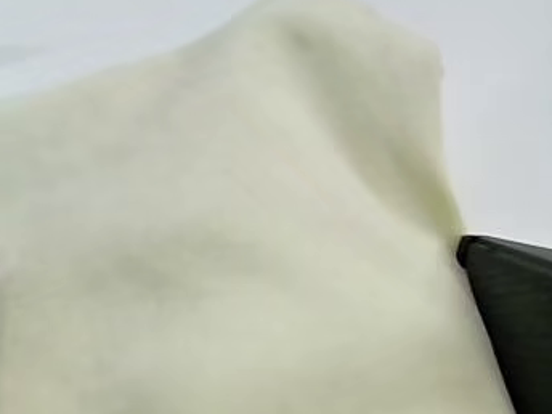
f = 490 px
**Estimate depth: pixel (499, 276).**
8.7 cm

**10 cm: is pixel (316, 393) farther than that from the camera?**
no

**Based on this photo, what's the distance between pixel (437, 321) and pixel (392, 406)?**
1.8 cm

